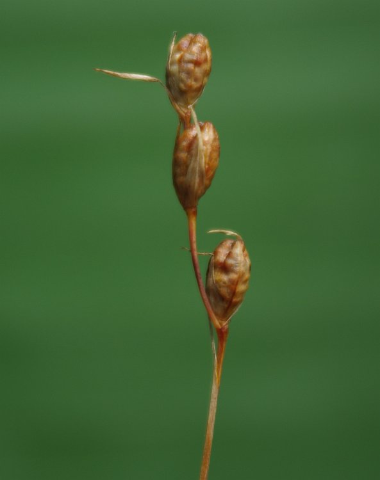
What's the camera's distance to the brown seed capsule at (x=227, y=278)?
129 millimetres.
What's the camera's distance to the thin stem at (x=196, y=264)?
124 millimetres.
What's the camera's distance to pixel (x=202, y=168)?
126 millimetres.
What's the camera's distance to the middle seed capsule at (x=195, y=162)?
126 millimetres.
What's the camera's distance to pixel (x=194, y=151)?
125 millimetres.
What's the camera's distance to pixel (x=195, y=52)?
125 millimetres.
